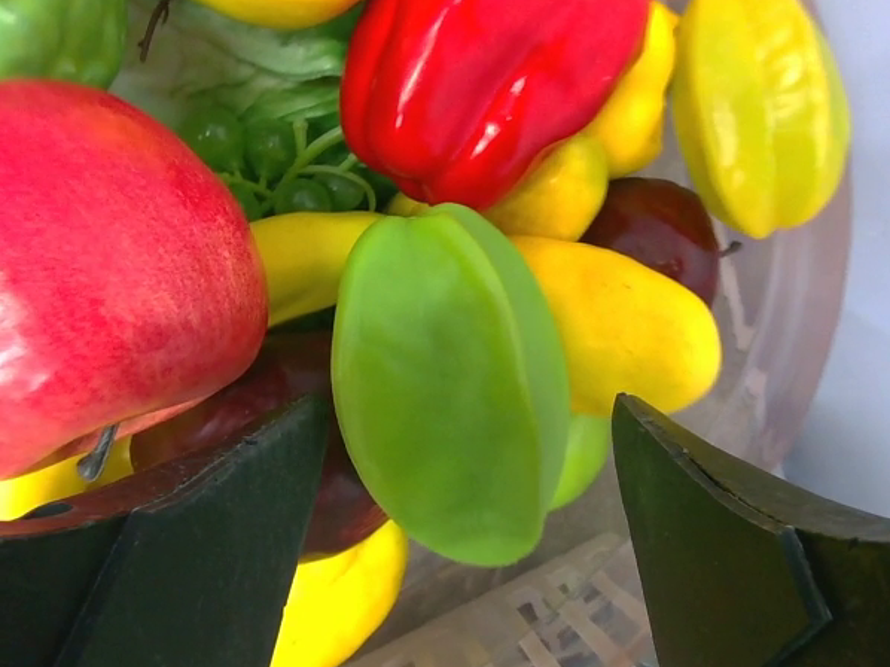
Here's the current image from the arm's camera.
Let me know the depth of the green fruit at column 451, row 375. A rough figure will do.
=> 135 mm
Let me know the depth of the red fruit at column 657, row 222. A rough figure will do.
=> 223 mm
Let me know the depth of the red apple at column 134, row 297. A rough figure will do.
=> 102 mm
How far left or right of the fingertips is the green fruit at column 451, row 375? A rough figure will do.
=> left by 3 mm
